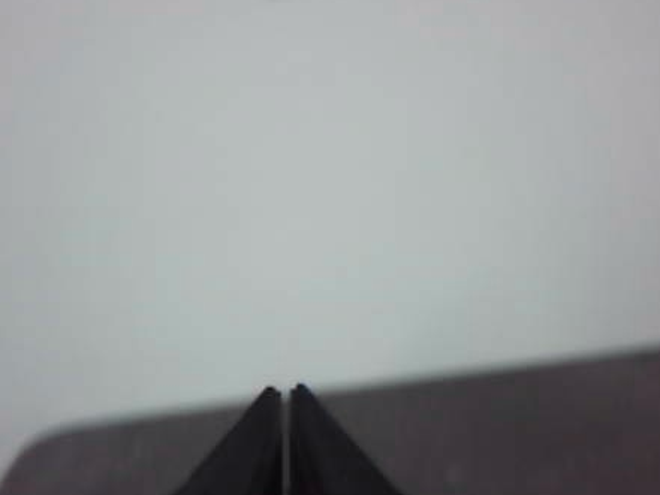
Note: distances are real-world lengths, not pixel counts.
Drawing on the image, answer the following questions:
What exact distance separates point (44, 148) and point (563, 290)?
59.5cm

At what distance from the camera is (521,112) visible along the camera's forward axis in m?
0.748

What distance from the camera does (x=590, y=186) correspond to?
77.3 centimetres

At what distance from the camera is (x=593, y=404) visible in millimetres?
720

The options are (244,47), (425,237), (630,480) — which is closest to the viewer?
(630,480)

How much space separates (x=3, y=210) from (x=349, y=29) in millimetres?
413

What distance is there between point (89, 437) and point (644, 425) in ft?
1.882

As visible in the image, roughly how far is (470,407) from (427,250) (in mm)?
175

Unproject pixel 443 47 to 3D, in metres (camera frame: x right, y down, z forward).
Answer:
(0.119, -0.211, 0.725)

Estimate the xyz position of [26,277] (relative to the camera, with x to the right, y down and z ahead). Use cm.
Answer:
(-33.0, 3.3, 72.2)

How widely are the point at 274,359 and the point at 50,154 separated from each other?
0.332m

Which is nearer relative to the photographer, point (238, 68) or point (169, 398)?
point (238, 68)

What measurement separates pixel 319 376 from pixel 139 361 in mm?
205

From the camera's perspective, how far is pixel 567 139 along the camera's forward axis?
29.89 inches

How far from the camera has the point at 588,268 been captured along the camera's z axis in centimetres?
79.4

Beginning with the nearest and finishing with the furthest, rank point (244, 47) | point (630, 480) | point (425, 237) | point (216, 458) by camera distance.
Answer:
point (216, 458) → point (630, 480) → point (244, 47) → point (425, 237)

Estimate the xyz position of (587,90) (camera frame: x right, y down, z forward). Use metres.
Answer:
(0.275, -0.169, 0.750)

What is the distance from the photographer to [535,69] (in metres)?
0.739

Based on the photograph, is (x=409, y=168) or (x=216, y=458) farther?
(x=409, y=168)

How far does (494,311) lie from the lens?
793 millimetres

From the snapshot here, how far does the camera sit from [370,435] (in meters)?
0.698

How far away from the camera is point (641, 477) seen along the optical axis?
59.9 centimetres

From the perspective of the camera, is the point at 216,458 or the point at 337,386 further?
the point at 337,386
